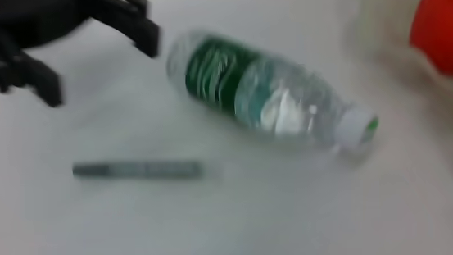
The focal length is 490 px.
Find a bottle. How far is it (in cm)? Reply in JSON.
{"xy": [269, 93], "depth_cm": 36.6}
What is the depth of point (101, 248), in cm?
38.7
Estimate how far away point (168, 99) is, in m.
0.463
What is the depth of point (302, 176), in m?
0.378
